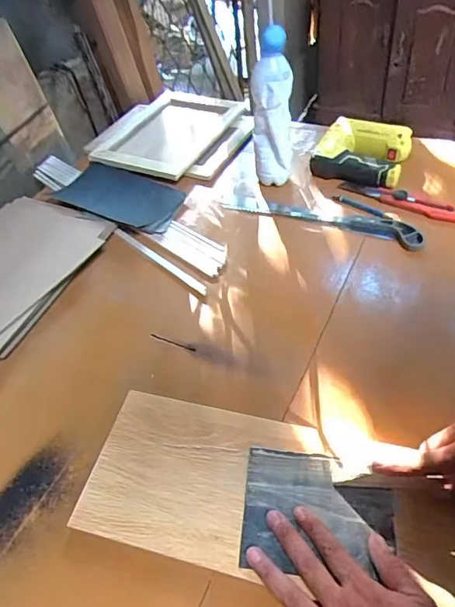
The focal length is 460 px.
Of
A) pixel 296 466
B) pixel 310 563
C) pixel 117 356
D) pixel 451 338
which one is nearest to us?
pixel 310 563

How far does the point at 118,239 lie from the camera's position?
0.733 metres

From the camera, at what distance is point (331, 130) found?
0.853 metres

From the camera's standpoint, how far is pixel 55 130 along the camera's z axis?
3.067 feet

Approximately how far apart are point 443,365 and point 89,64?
3.168 ft

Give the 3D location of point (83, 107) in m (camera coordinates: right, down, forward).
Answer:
(-0.334, -0.455, 1.076)

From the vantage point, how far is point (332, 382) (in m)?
0.548

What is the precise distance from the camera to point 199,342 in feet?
1.991

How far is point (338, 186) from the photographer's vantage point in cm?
80.4

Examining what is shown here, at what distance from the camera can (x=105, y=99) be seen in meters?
1.100

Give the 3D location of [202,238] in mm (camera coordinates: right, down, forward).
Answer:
(-40, -103, 737)

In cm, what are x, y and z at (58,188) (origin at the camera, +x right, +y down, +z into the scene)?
(-31.3, -21.4, 85.9)

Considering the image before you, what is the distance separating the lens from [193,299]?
2.150ft

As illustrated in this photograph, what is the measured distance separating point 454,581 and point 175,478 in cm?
26.7

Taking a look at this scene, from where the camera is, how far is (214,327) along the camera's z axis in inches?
24.58

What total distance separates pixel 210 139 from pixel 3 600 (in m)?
0.778

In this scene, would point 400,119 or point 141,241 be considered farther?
point 400,119

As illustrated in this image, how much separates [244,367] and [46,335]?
26.9 centimetres

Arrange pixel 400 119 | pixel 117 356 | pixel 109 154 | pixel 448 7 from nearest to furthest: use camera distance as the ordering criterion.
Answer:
pixel 117 356, pixel 109 154, pixel 448 7, pixel 400 119

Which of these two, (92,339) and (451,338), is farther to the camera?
(451,338)

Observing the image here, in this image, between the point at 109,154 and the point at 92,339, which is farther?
the point at 109,154

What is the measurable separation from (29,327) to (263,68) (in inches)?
19.63

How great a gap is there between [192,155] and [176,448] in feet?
1.834
